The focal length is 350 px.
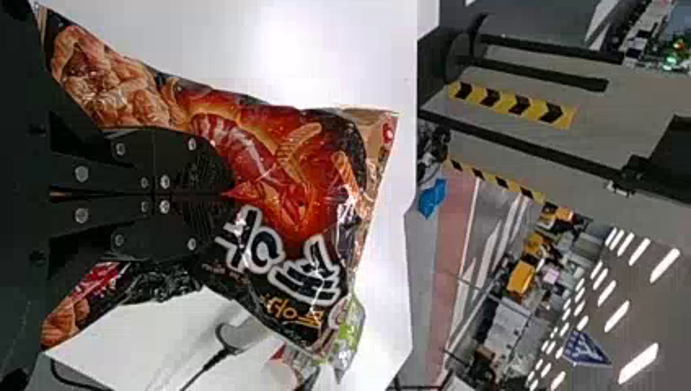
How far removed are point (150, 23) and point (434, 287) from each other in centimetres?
490.1

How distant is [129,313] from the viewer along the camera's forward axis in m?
0.38

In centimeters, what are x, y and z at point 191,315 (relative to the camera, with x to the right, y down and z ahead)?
(-20.1, 15.8, 45.7)

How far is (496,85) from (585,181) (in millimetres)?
847

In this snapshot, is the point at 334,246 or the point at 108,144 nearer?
the point at 108,144

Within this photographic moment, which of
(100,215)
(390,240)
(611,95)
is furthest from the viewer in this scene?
(611,95)

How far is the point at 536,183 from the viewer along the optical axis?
8.026ft

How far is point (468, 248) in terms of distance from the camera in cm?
532.4

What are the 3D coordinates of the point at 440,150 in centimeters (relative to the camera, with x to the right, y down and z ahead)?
(73.0, -33.2, 271.4)

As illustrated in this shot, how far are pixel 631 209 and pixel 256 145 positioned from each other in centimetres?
259.6

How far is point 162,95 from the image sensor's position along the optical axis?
21.6 centimetres

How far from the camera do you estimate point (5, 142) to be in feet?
0.34

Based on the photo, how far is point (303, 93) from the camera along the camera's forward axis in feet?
1.44

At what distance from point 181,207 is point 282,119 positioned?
0.08 metres

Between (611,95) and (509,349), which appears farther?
(509,349)

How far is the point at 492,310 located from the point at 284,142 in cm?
982.3

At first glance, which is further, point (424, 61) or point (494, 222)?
point (494, 222)

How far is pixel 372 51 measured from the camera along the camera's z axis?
50.7 centimetres

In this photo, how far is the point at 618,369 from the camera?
615.2 centimetres

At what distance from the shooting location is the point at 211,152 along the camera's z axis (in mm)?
205

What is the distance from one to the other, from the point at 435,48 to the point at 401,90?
1.79 metres

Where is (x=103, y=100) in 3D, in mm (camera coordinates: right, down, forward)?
(-130, -50, 188)

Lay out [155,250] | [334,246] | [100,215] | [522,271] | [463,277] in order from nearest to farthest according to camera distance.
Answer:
[100,215], [155,250], [334,246], [463,277], [522,271]
